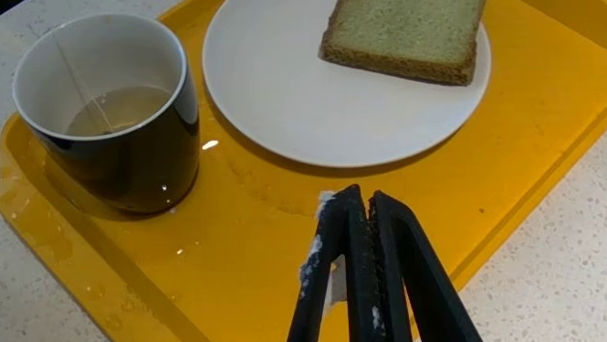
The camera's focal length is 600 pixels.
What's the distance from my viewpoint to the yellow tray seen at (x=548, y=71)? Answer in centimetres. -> 44.0 centimetres
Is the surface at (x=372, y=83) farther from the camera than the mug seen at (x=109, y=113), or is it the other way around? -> the surface at (x=372, y=83)
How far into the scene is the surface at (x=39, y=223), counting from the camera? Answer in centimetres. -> 34.6 centimetres
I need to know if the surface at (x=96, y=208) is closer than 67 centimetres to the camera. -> yes
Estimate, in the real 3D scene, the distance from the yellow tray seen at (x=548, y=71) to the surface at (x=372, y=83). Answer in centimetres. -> 13.0 centimetres
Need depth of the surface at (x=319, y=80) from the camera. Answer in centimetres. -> 42.7 centimetres
